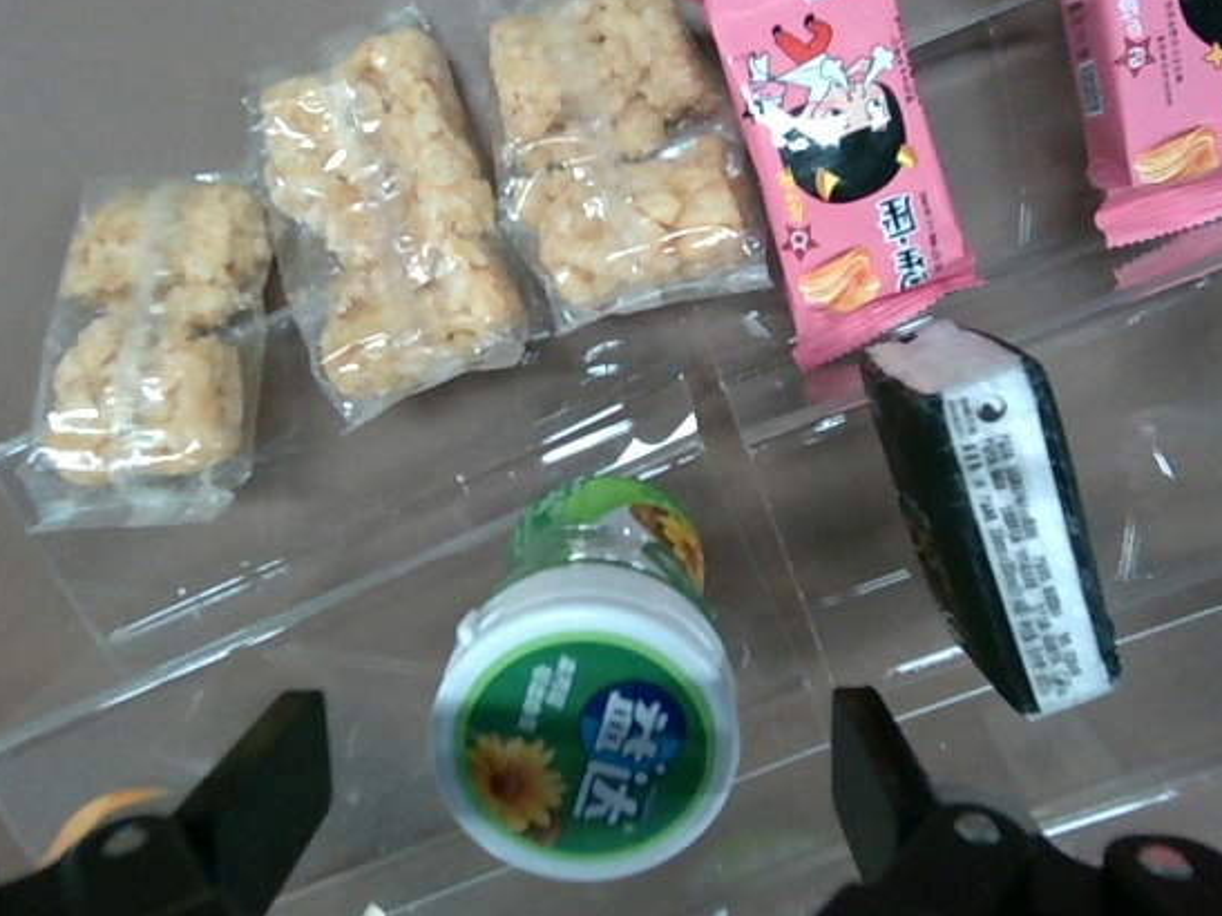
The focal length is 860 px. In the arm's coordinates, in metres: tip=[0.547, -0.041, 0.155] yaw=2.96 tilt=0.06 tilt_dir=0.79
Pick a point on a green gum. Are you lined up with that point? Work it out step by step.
Green gum: pixel (581, 722)
Where the gripper would land: (588, 696)
Error right in the picture ≈ -0.001 m
Error up in the picture ≈ 0.000 m
Picture right, in the arm's axes = (cos(yaw), sin(yaw)) = (cos(2.96), sin(2.96)) = (-0.984, 0.181)
Picture up, in the arm's axes = (-sin(yaw), cos(yaw)) = (-0.181, -0.984)
Move = error right * picture right + error up * picture up = -0.001 * (-0.984, 0.181) + 0.000 * (-0.181, -0.984) = (0.001, 0.000) m
Goal = tip + move = (0.547, -0.041) + (0.001, 0.000) = (0.548, -0.041) m
Length of the move = sqrt(0.001^2 + 0.000^2) = 0.001 m
Lined up (within 0.02 m)? 0.001 < 0.02, so yes
